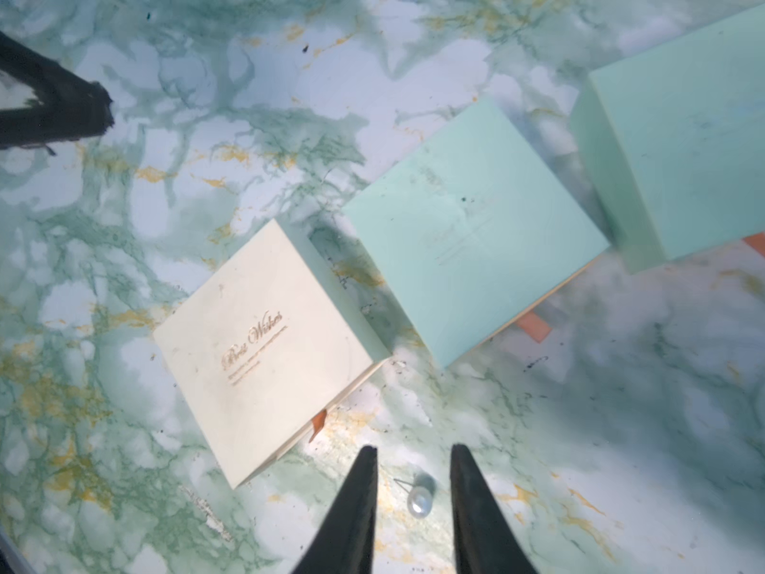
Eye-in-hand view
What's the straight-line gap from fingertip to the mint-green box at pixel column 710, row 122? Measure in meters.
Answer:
0.185 metres away.
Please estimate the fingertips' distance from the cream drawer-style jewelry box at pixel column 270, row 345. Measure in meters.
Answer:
Around 0.099 metres, I'd say.
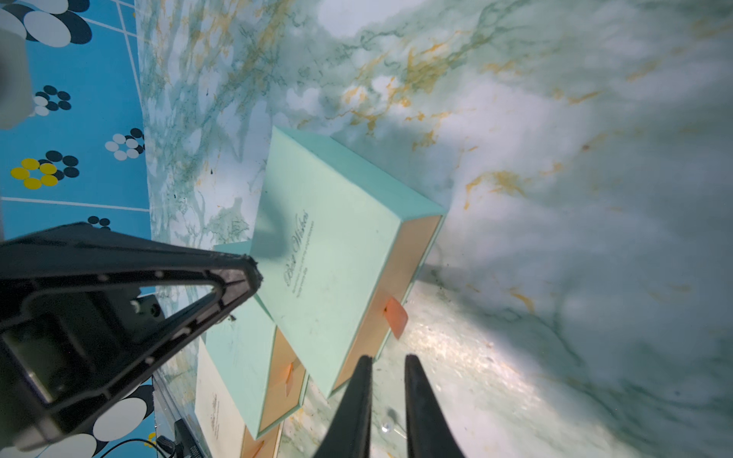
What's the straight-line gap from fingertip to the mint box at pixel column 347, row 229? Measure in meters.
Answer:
0.051 metres away.
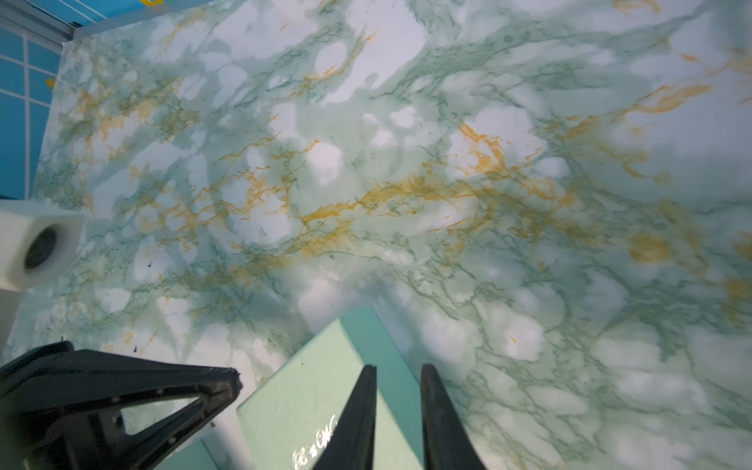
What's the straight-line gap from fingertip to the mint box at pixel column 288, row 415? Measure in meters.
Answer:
0.081 metres away.
